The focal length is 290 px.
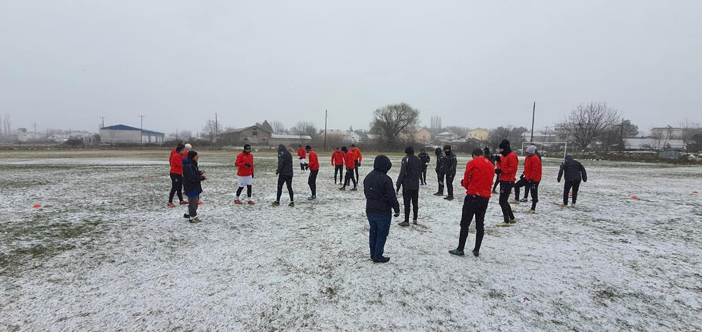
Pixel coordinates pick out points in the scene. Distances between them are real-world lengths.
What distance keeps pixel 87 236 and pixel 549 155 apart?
6017cm

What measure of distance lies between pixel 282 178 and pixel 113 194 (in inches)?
273

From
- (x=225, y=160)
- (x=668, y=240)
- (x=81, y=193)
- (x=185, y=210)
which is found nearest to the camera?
(x=668, y=240)

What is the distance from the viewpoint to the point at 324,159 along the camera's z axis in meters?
33.9

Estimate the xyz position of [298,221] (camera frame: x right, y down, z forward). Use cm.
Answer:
(-140, 149, 776)

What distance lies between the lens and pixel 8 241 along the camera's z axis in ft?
19.1

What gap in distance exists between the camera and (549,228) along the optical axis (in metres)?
7.33

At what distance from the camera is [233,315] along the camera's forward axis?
11.7 feet

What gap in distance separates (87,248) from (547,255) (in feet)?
29.3

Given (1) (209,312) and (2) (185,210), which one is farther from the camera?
(2) (185,210)

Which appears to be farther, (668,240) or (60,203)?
(60,203)

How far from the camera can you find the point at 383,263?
16.7ft

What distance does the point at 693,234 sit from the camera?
22.4ft

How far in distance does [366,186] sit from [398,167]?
2114 cm

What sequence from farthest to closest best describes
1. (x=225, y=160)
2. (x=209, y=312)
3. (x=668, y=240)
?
(x=225, y=160) > (x=668, y=240) > (x=209, y=312)

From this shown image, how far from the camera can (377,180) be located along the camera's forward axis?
484 cm

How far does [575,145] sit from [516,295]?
2678 inches

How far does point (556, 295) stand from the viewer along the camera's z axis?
409 cm

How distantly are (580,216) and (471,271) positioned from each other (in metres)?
6.09

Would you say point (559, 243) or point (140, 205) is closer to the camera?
point (559, 243)

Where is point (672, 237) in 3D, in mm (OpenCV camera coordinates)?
(7320, 1630, 6581)

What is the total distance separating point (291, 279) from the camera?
176 inches

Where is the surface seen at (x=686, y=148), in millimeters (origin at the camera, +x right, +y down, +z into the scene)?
(60918, -3181, 52519)
